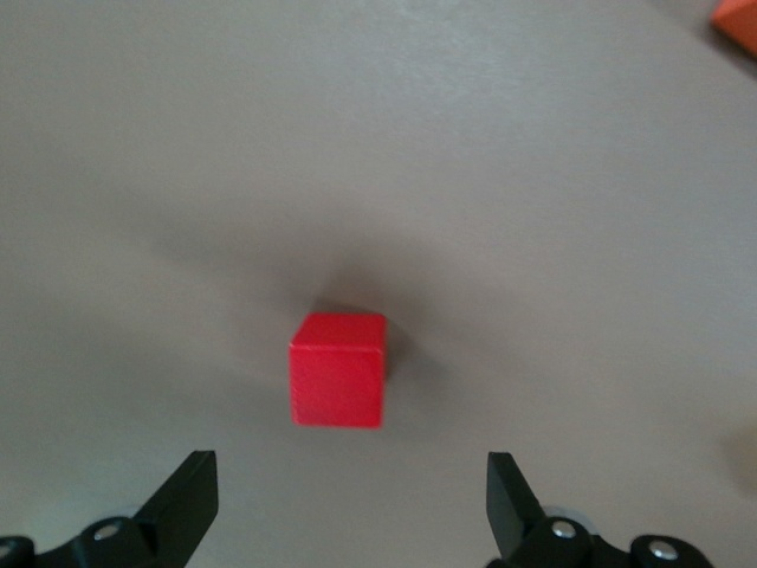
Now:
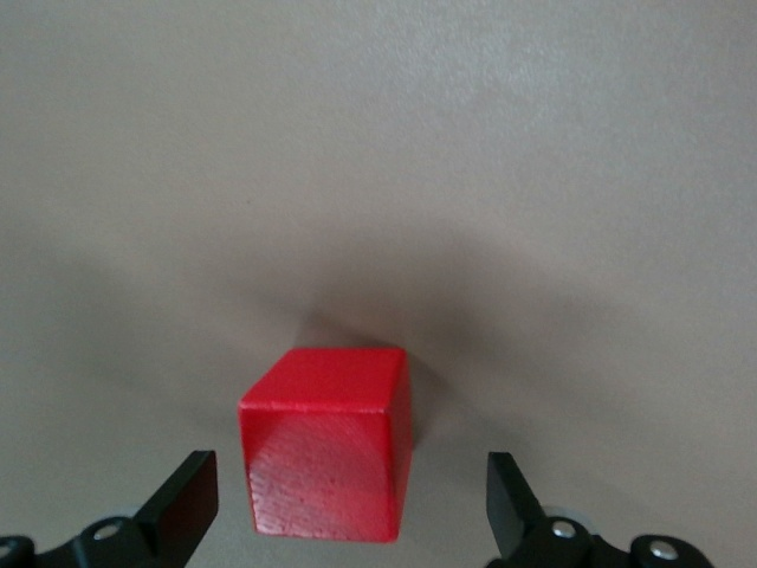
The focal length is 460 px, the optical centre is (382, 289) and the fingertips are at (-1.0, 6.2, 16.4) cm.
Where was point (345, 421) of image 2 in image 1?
[352, 356]
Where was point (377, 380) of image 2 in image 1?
[371, 333]
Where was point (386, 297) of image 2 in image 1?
[374, 282]
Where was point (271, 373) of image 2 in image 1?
[303, 327]
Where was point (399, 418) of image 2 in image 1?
[383, 356]
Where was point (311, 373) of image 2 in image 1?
[329, 328]
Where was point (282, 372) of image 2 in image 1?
[309, 327]
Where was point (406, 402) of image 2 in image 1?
[385, 349]
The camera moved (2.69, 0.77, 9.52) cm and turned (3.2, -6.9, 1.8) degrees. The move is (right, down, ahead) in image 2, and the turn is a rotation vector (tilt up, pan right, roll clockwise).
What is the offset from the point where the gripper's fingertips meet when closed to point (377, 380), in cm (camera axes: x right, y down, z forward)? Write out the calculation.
In image 1: (371, 333)
Lens distortion: small
Corrected for the turn = (371, 333) rotated by (-3.2, 6.9, -1.8) degrees = (428, 359)
Shift in x = 428 - 377 = 51 px
Pixels from centre = 428 - 382 = 46 px
Depth = (focal length × move right - pixels from centre × move ahead) / shift = (460 × 2.69 - 46 × 9.52) / 51 = (1237.4 - 437.92) / 51 = 799.48 / 51 = 15.7 cm
Right of the camera = (x - centre x) × depth / focal length = (377 - 382) × 15.7 / 460 = -0.2 cm
Down from the camera = (y - centre y) × depth / focal length = (380 - 289) × 15.7 / 460 = 3.1 cm
From the fingertips = (right, down, depth) - fingertips = (-0.2, 3.1, 15.7) - (-1.0, 6.2, 16.4) = (0.8, -3.1, -0.7) cm
Is that point where the fingertips would close? no
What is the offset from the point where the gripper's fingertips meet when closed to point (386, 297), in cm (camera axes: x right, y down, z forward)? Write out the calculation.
In image 1: (374, 282)
Lens distortion: small
Corrected for the turn = (374, 282) rotated by (-3.2, 6.9, -1.8) degrees = (430, 307)
Shift in x = 430 - 386 = 44 px
Pixels from centre = 430 - 382 = 48 px
Depth = (focal length × move right - pixels from centre × move ahead) / shift = (460 × 2.69 - 48 × 9.52) / 44 = (1237.4 - 456.96) / 44 = 780.44 / 44 = 17.7 cm
Right of the camera = (x - centre x) × depth / focal length = (386 - 382) × 17.7 / 460 = 0.2 cm
Down from the camera = (y - centre y) × depth / focal length = (297 - 289) × 17.7 / 460 = 0.3 cm
From the fingertips = (right, down, depth) - fingertips = (0.2, 0.3, 17.7) - (-1.0, 6.2, 16.4) = (1.2, -5.9, 1.3) cm
Is that point where the fingertips would close? no
